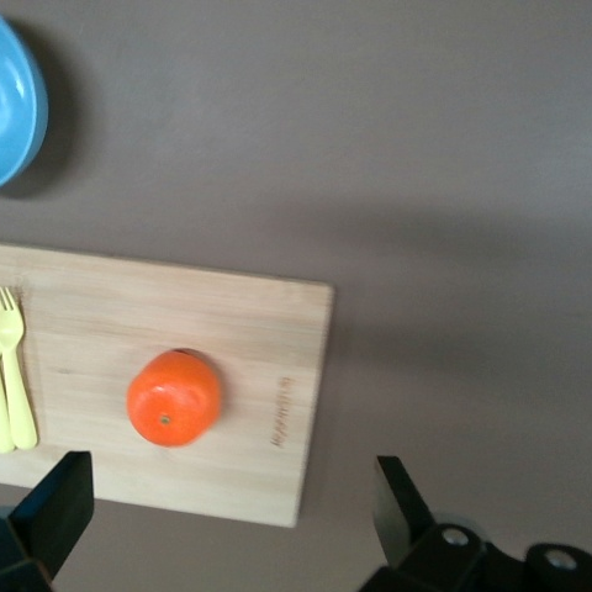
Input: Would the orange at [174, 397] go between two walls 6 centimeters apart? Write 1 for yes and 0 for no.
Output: 0
